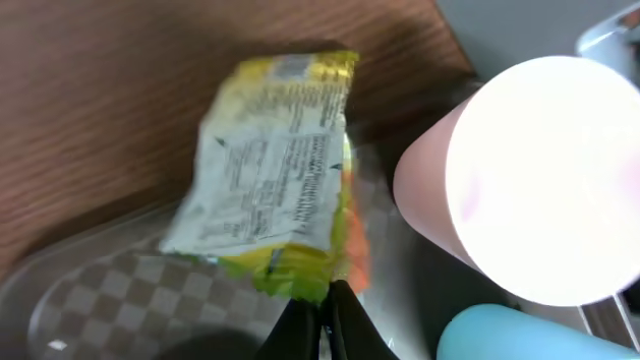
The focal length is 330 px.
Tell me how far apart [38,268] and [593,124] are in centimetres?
23.8

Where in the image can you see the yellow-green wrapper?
[282,179]

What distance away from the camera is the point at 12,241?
164 millimetres

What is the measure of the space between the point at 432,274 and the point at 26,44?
245 millimetres

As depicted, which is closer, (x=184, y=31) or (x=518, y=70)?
(x=518, y=70)

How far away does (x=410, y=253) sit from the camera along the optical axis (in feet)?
0.591

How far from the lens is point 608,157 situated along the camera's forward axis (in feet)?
0.337

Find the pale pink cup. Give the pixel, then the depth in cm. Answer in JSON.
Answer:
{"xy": [535, 179], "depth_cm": 10.1}

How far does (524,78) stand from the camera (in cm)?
10.1

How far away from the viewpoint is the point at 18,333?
0.158 meters

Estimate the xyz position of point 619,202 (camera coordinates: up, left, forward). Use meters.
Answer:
(-0.007, -0.095, 0.102)

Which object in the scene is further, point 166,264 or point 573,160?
point 166,264

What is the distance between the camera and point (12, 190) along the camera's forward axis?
16.6cm

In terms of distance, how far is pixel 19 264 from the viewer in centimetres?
16.1

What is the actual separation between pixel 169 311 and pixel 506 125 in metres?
0.171

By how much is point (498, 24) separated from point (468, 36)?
21 mm

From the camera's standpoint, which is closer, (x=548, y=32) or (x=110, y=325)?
(x=548, y=32)

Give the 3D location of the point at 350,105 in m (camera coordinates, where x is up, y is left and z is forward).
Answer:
(0.041, -0.017, 0.183)

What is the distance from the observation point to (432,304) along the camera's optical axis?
0.180 m
